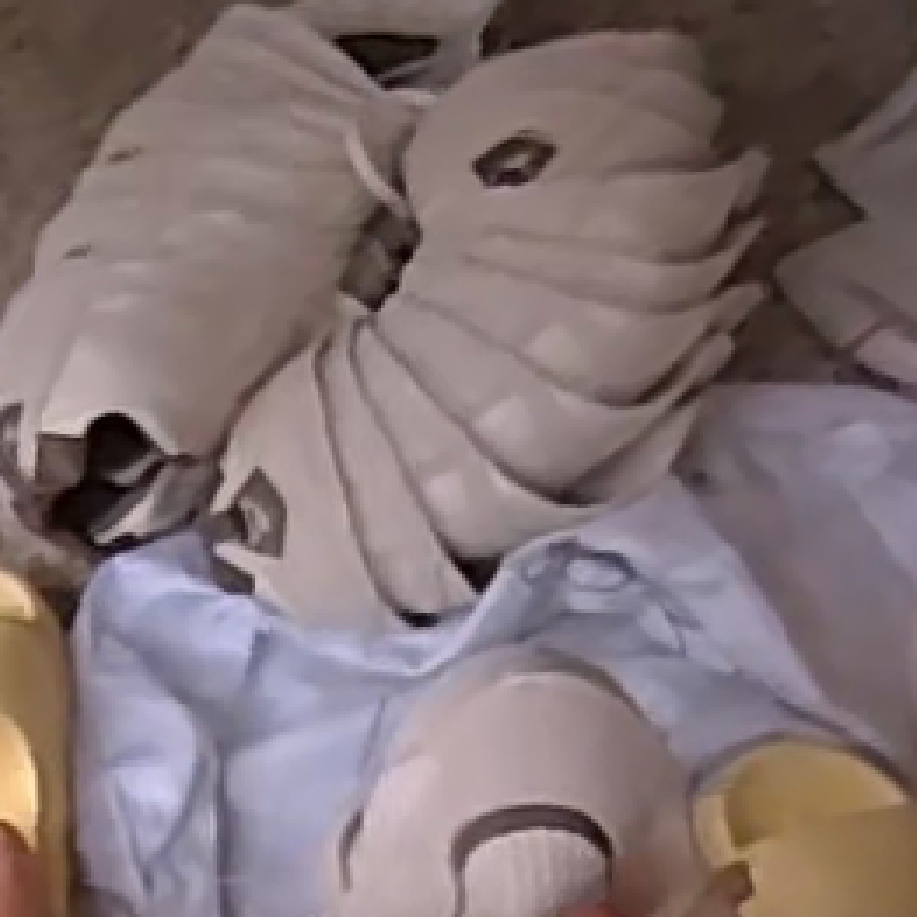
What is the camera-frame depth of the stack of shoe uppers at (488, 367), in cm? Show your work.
Edge pixels: (688, 40), (333, 625)
Real span parallel to the image plane ≈ 33.7 cm
Apparent span = √((688 − 333)² + (625 − 40)²) = 684 px
Focal length ≈ 2060 px
Depth = focal length × real span / apparent span = 2060 × 33.7 / 684 = 101.5 cm
